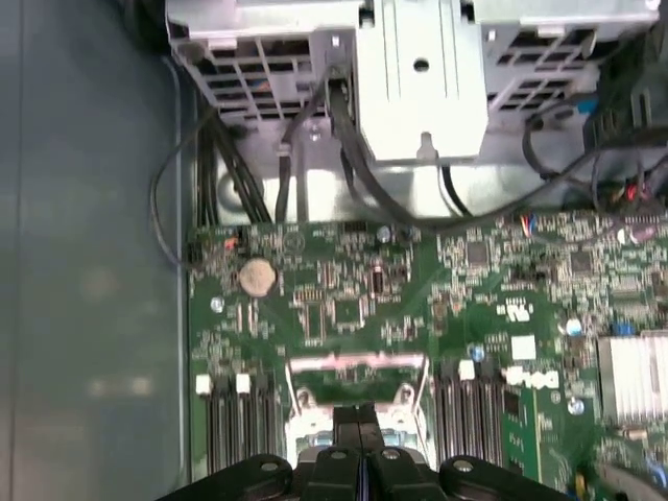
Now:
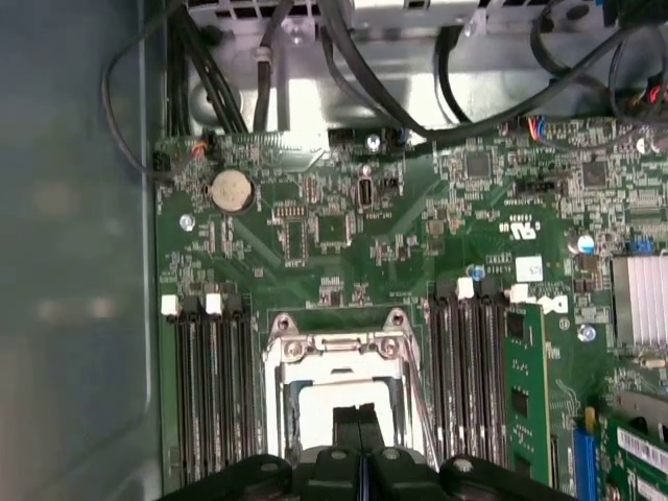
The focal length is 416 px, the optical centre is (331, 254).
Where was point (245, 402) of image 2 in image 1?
hidden
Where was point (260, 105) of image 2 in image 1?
[281, 195]
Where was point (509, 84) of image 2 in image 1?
[504, 176]
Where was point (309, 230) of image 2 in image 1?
[327, 312]
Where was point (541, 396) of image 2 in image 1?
[535, 469]
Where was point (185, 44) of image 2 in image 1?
[214, 140]
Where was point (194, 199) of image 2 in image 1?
[223, 283]
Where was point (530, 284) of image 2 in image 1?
[525, 362]
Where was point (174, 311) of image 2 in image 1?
[207, 390]
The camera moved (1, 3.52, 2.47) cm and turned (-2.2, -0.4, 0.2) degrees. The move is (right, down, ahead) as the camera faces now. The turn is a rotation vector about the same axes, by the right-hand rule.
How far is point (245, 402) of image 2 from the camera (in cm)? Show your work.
Same point in image 1: hidden, so can't triangulate
Depth ~ 20.0 cm
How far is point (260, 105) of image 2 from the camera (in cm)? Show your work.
Same point in image 1: (281, 195)
Lens distortion: small
Corrected for the turn = (281, 195) rotated by (2.2, 0.4, -0.2) degrees = (283, 179)
Parallax in y = 179 - 105 = 74 px
Pixels from centre = 179 - 254 = -75 px
Depth = (focal length * move down - pixels from centre * move ahead) / parallax = (416 * 3.52 - (-75) * 2.47) / 74 = (1464.32 - (-185.25)) / 74 = 1649.57 / 74 = 22.3 cm
